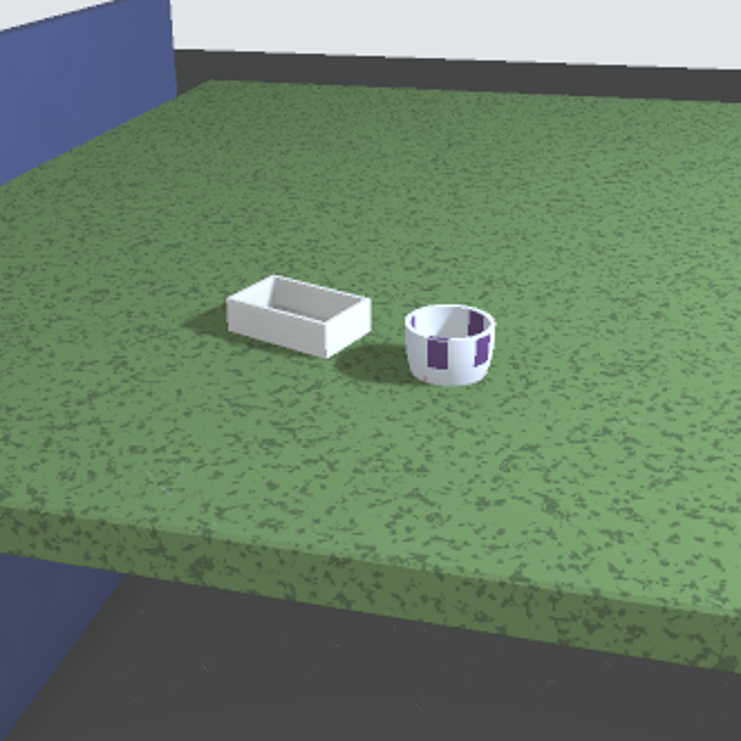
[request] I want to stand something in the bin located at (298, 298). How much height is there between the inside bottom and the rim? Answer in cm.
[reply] 1.9
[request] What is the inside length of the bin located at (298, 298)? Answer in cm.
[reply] 6.9
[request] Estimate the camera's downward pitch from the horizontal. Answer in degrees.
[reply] 26
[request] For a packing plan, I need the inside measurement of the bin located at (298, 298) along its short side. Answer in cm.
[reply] 4.1
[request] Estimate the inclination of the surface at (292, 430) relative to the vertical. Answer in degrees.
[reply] 90
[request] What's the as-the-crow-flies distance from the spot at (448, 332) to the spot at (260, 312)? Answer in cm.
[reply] 11.3
